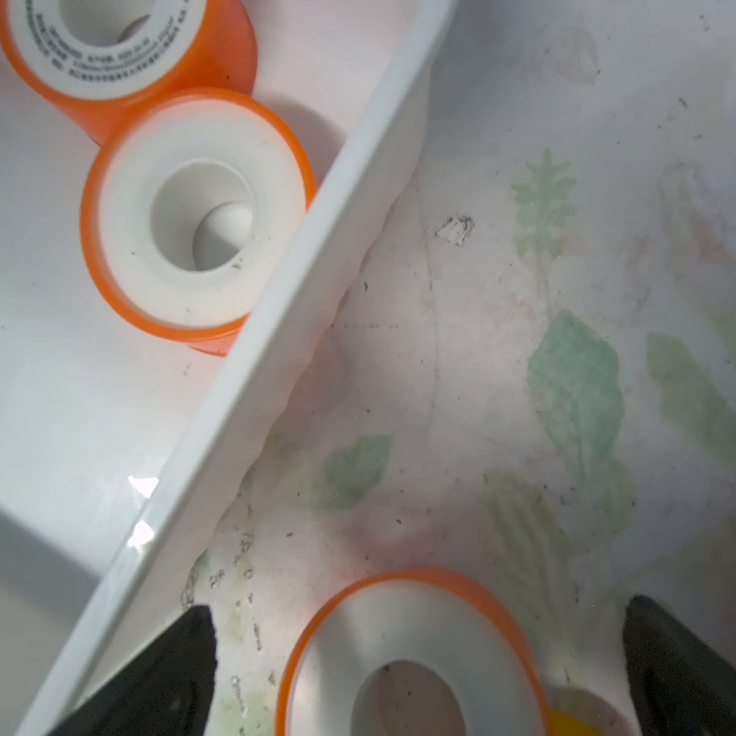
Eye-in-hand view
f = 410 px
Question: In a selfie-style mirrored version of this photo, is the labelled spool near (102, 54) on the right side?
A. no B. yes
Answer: B.

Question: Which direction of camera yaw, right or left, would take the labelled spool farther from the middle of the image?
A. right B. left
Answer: A.

